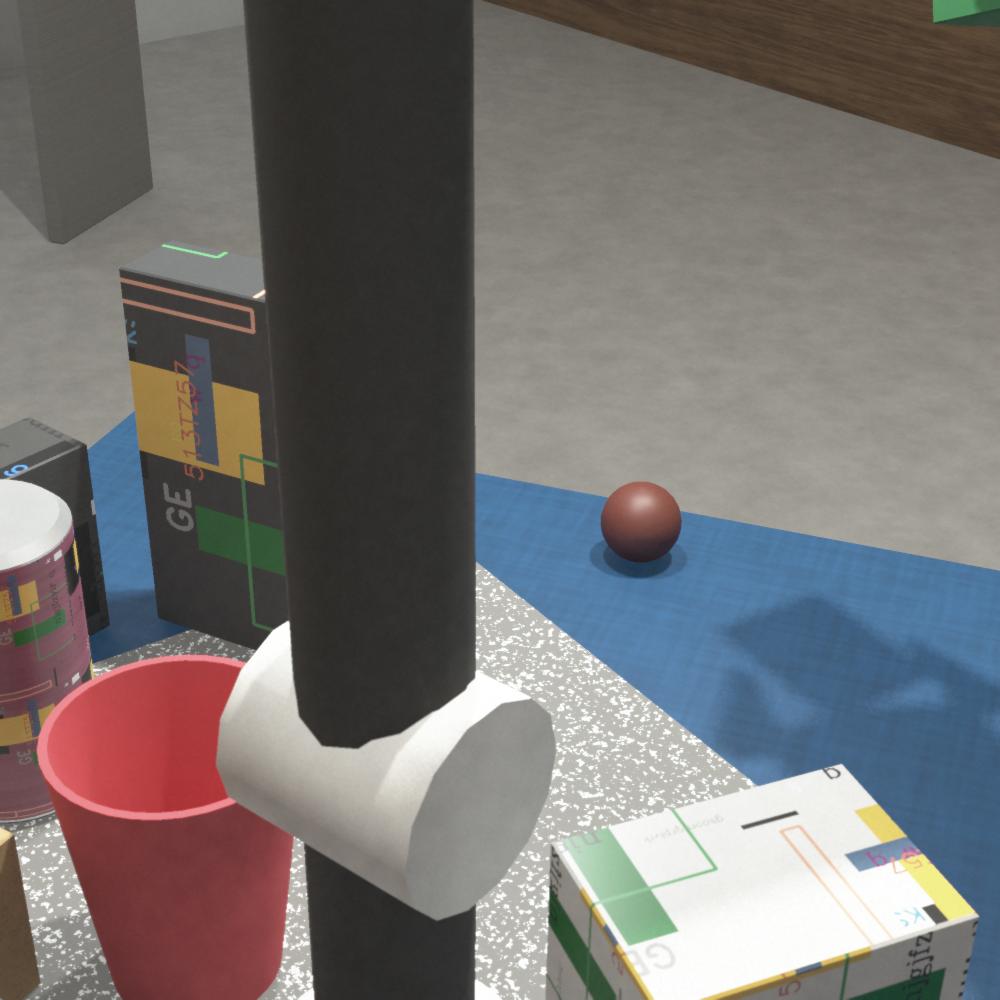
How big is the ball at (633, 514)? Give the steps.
Physical size ≈ 3.9 cm
Edge pixels: (612, 493), (669, 550)
Size in pixels = √((669 − 612)² + (550 − 493)²) = 81 px
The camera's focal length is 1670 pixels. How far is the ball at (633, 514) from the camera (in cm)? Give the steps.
Depth = focal length × physical size ÷ size in pixels = 1670 × 3.9 ÷ 81 = 80.4 cm
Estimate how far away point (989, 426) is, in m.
2.419
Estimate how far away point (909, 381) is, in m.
2.544
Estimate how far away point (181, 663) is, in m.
0.578
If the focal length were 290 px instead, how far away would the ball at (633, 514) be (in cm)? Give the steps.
Depth = focal length × physical size ÷ size in pixels = 290 × 3.9 ÷ 81 = 14.0 cm
